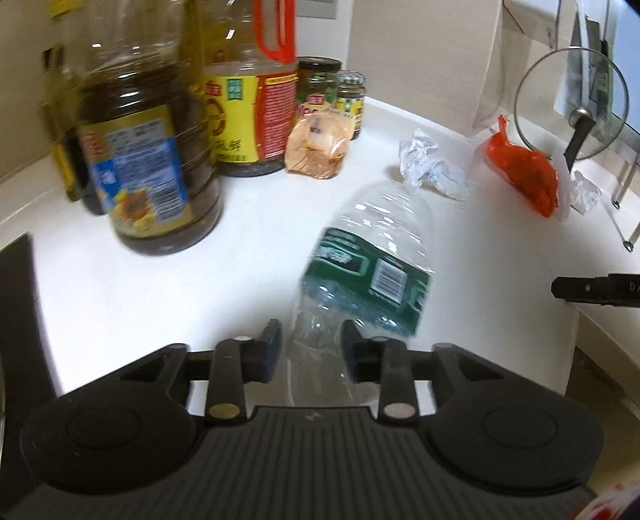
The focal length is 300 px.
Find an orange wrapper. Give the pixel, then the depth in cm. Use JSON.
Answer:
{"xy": [317, 149], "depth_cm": 31.3}

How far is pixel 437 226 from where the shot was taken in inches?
11.38

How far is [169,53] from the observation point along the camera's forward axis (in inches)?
5.79

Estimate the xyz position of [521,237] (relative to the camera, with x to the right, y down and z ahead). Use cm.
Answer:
(24.7, -1.7, 29.0)

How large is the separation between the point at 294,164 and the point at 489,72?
0.286m

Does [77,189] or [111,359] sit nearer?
[111,359]

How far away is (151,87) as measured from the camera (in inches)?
5.85

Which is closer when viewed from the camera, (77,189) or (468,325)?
(468,325)

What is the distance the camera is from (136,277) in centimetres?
21.8

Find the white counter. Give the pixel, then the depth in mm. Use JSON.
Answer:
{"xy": [161, 299], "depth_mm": 205}

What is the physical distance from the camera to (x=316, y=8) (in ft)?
1.032

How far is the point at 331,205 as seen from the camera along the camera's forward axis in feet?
0.993

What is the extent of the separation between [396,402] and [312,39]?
1.454ft

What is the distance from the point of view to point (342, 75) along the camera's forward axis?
36.0cm

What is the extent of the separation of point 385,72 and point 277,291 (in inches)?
14.44

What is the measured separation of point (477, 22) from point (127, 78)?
0.380m

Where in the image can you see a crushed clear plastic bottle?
(371, 257)

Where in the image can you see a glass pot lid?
(572, 103)

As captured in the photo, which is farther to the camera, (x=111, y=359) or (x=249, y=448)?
(x=111, y=359)

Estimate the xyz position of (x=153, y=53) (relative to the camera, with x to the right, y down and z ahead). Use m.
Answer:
(-0.102, -0.127, 0.140)

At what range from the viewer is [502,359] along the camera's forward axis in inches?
7.16
